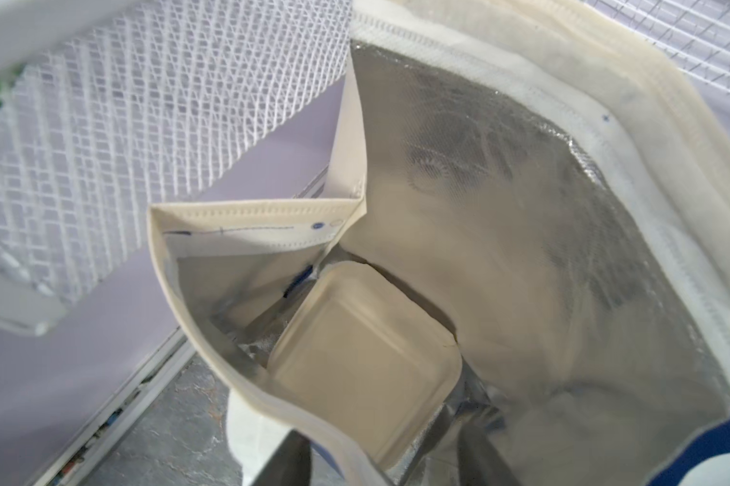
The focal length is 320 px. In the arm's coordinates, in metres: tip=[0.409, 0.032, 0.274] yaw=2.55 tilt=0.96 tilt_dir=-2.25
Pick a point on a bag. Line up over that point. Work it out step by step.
Bag: pixel (551, 102)
Where the gripper would land: (344, 447)
Error right in the picture ≈ 0.059 m
Error up in the picture ≈ 0.104 m
Picture right, in the arm's axes = (cos(yaw), sin(yaw)) = (cos(2.55), sin(2.55)) = (-0.830, 0.558)
Picture up, in the arm's axes = (-sin(yaw), cos(yaw)) = (-0.558, -0.830)
Move = error right * picture right + error up * picture up = 0.059 * (-0.830, 0.558) + 0.104 * (-0.558, -0.830) = (-0.107, -0.053) m
Target = tip + move = (0.409, 0.032) + (-0.107, -0.053) = (0.302, -0.021) m
Length of the move = sqrt((-0.107)^2 + (-0.053)^2) = 0.119 m
Lined up already (within 0.02 m)? 0.119 >= 0.02, so no
